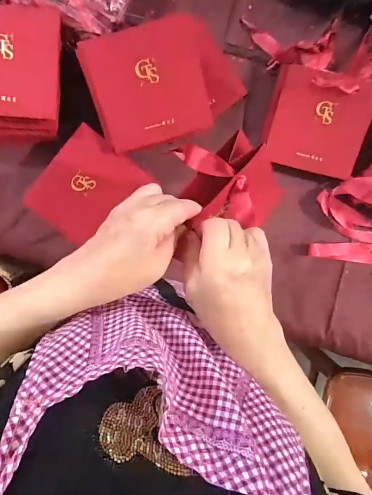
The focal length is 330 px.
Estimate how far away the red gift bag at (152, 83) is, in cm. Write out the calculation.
Edges: (81, 68), (206, 32)
Actual size ≈ 17.4 cm
Size in the image = sqrt((206 - 81)^2 + (68 - 32)^2) = 130 px
Depth = focal length * actual size / size in the image = 330 * 17.4 / 130 = 44.2 cm
